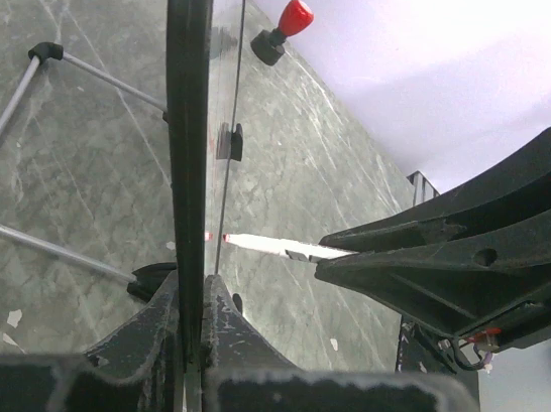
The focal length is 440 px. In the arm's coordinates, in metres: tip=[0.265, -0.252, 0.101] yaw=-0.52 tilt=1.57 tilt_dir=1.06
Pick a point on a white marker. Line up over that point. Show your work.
White marker: at (263, 245)
Going straight down, the gripper lands at: (82, 369)
Offset right in the image ~ 0.059 m
Offset up in the image ~ 0.060 m
Image right, in the arm's axes = (cos(yaw), sin(yaw)) = (cos(-0.52), sin(-0.52)) = (0.868, -0.497)
Image up, in the arm's axes = (-sin(yaw), cos(yaw)) = (0.497, 0.868)
Move = offset right * image right + offset up * image up = 0.059 * (0.868, -0.497) + 0.060 * (0.497, 0.868) = (0.081, 0.023) m
Goal = tip + move = (0.265, -0.252) + (0.081, 0.023) = (0.346, -0.229) m
Length of the move = sqrt(0.081**2 + 0.023**2) = 0.084 m
Lined up to begin with (within 0.02 m)? 0.084 >= 0.02, so no
